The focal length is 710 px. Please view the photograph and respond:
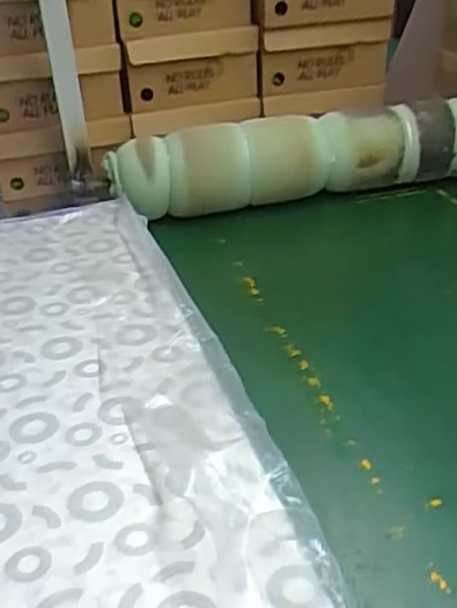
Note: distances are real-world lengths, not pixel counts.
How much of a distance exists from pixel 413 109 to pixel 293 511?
1.056 m

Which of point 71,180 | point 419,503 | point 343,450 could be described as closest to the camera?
point 419,503

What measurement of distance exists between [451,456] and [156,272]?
0.453 meters

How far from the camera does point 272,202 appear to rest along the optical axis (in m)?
1.372

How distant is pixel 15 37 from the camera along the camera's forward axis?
1.252 m

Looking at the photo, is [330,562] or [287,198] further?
[287,198]

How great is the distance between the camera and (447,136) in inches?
54.09

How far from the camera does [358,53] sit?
4.777ft

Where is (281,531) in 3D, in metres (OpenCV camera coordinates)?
(0.042, 0.180, 0.551)

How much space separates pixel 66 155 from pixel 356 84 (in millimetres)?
597

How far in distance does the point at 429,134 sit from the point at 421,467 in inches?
32.34

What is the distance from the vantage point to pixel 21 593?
53.0 cm

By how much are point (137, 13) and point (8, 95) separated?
0.278m

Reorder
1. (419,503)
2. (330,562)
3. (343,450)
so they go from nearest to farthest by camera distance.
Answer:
(330,562)
(419,503)
(343,450)

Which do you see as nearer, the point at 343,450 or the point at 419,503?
the point at 419,503

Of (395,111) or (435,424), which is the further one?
(395,111)

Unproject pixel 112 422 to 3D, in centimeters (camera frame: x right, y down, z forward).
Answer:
(-11.6, 11.9, 70.7)

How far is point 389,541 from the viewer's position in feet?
2.113

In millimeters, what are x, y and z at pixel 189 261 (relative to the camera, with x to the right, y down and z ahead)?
(-65, -68, 1189)

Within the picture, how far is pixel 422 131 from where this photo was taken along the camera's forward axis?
1.380 meters

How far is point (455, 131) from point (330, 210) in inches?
11.28

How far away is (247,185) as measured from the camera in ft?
4.395

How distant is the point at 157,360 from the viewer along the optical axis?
31.83 inches
